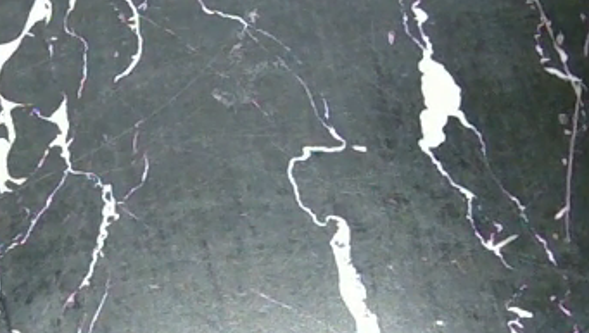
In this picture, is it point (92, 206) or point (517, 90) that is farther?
point (517, 90)

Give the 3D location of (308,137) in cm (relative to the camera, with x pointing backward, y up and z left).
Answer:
(-20.4, 0.7, -0.3)

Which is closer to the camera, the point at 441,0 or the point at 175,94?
the point at 175,94

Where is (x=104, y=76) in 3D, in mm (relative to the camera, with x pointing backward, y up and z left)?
(-198, 24, 50)

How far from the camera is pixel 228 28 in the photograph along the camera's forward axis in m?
0.213

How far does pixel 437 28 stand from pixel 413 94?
23 mm

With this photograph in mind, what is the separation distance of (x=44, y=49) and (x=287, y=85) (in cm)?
6.6

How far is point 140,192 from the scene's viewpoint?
0.186m

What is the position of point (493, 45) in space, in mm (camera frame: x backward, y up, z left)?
(-231, 33, -53)

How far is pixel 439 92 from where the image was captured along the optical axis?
219 mm

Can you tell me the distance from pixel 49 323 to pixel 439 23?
13.8 cm

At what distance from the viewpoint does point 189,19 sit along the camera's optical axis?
0.694 feet

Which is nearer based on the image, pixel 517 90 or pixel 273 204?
pixel 273 204

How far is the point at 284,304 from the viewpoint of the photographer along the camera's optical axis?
0.182m

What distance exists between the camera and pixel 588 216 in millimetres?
213

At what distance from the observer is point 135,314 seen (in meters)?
0.172

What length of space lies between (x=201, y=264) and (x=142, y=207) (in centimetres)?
2.1

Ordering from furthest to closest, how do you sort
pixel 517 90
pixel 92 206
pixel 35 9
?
pixel 517 90
pixel 35 9
pixel 92 206

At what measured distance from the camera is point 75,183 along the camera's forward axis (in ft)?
0.598

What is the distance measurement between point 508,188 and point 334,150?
1.82 inches

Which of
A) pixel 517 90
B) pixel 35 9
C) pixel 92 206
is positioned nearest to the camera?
pixel 92 206

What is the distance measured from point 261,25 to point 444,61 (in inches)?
2.02

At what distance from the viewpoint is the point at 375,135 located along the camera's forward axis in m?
0.209
